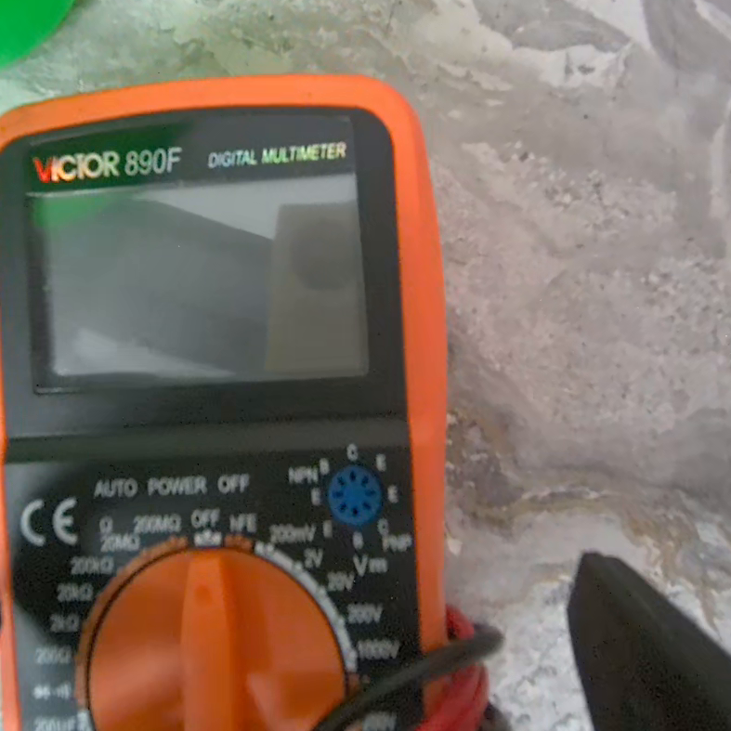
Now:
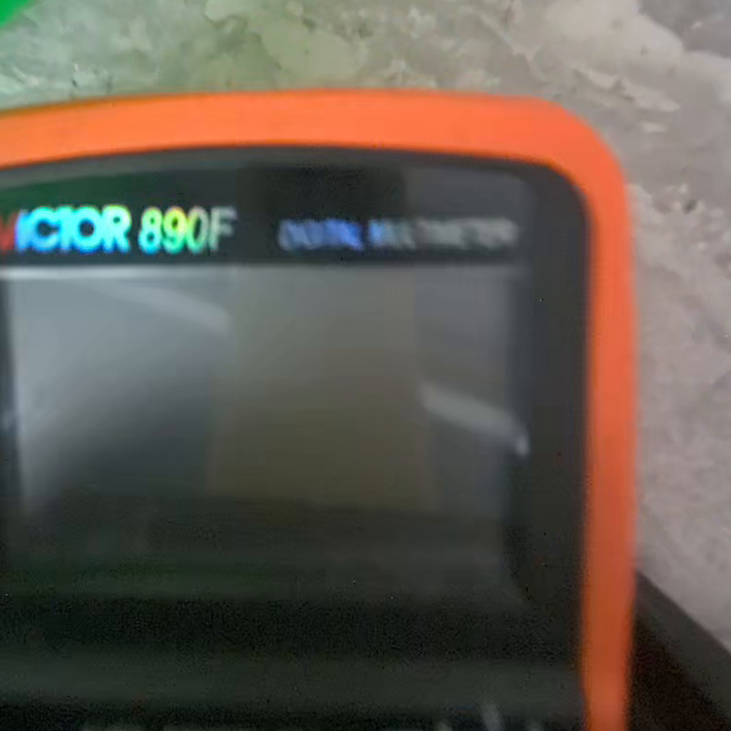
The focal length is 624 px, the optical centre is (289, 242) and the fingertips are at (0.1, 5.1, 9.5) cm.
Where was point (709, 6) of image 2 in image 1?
[528, 15]
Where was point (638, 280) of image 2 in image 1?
[487, 208]
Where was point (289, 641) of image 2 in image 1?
[231, 414]
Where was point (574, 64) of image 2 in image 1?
[436, 61]
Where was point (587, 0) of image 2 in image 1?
[443, 16]
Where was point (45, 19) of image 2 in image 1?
[57, 49]
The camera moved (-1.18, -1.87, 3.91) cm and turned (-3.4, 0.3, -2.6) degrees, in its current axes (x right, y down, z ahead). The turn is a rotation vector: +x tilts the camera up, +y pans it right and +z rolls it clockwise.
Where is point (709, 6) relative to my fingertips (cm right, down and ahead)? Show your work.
Same point in image 1: (528, 15)
Lens distortion: small
Without the rotation = (528, 15) rotated by (3.4, -0.3, 2.6) degrees = (541, -16)
Parallax in x = 541 − 709 = -168 px
Pixels from centre = 541 − 289 = 252 px
Depth = (focal length × move right − pixels from centre × move ahead) ÷ parallax = (624 × (-1.18) − 252 × 3.91) ÷ (-168) = (-736.32 − 985.32) ÷ (-168) = -1721.64 ÷ (-168) = 10.2 cm
Right of the camera ≈ 6.9 cm
Down from the camera ≈ -3.6 cm
Offset = (right, down, depth) − fingertips = (6.9, -3.6, 10.2) − (0.1, 5.1, 9.5) = (6.8, -8.7, 0.7) cm
Between the fingers? no
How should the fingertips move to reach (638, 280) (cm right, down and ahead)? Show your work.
Same point in image 1: (487, 208)
Lens distortion: small
Without the rotation = (487, 208) rotated by (3.4, -0.3, 2.6) degrees = (486, 180)
Parallax in x = 486 − 638 = -152 px
Pixels from centre = 486 − 289 = 197 px
Depth = (focal length × move right − pixels from centre × move ahead) ÷ parallax = (624 × (-1.18) − 197 × 3.91) ÷ (-152) = (-736.32 − 770.27) ÷ (-152) = -1506.59 ÷ (-152) = 9.9 cm
Right of the camera = (x − centre x) × depth ÷ focal length = (638 − 289) × 9.9 ÷ 624 = 5.5 cm
Down from the camera = (y − centre y) × depth ÷ focal length = (280 − 242) × 9.9 ÷ 624 = 0.6 cm
Offset = (right, down, depth) − fingertips = (5.5, 0.6, 9.9) − (0.1, 5.1, 9.5) = (5.4, -4.5, 0.4) cm
Between the fingers? no
